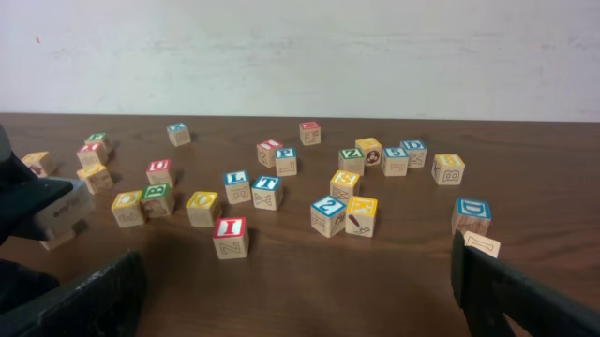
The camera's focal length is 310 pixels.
[request] Robot, is the wooden cube seen at (230, 237) under 0.11 metres from your finger tips? True or false?
[reply] false
[request] fingers to the J-marked block seen at (472, 215) how far
Round it.
[reply] 0.29 metres
